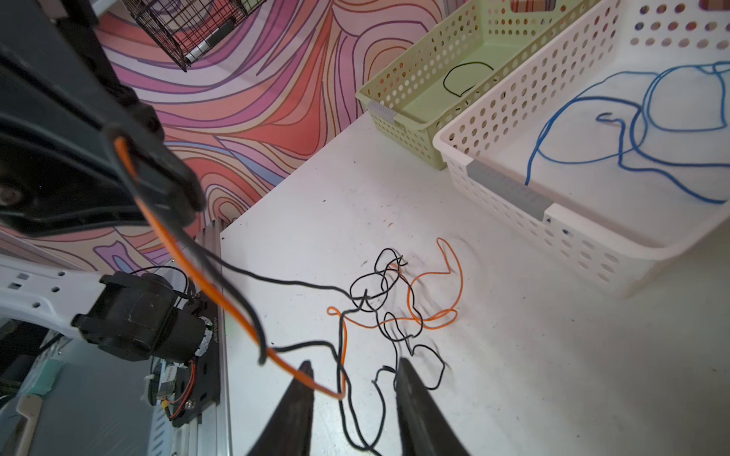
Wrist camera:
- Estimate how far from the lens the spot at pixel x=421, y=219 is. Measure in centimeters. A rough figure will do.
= 34
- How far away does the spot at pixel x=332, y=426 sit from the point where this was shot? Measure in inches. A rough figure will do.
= 10
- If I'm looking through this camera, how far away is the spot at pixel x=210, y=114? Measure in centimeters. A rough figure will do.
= 53
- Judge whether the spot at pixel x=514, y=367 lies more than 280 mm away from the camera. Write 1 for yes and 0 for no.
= 0
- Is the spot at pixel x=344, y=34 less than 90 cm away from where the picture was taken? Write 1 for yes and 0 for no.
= 1
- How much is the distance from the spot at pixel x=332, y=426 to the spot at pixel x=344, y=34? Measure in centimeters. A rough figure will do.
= 64
